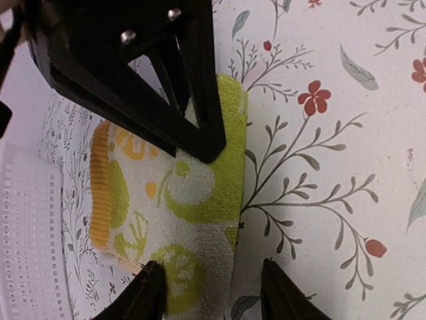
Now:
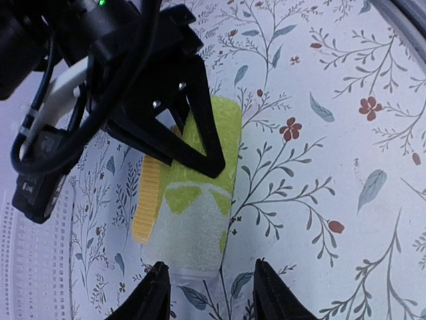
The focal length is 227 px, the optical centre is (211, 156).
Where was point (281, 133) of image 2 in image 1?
[301, 104]
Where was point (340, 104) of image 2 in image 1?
[385, 65]
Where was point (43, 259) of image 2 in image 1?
[33, 255]
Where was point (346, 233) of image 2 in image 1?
[388, 258]
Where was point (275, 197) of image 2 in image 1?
[293, 198]
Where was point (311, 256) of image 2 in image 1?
[337, 284]
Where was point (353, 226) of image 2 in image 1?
[399, 248]
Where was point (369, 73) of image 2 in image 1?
[421, 25]
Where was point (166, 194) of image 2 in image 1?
moved
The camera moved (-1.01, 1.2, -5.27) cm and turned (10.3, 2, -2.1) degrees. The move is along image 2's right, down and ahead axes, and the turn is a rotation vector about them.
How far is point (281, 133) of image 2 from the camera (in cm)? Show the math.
Same point in image 1: (301, 104)
Lens distortion: too large to triangulate
Depth ~ 16.6 cm
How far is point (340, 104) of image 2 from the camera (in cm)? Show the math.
Same point in image 1: (385, 65)
Lens distortion: too large to triangulate
Depth ~ 14.6 cm
